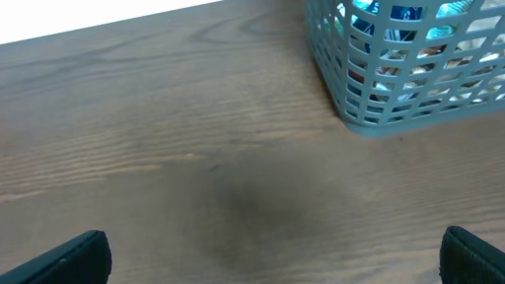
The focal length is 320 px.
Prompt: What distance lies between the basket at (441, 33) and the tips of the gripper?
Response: The basket is located 0.262 meters from the end effector's fingertips.

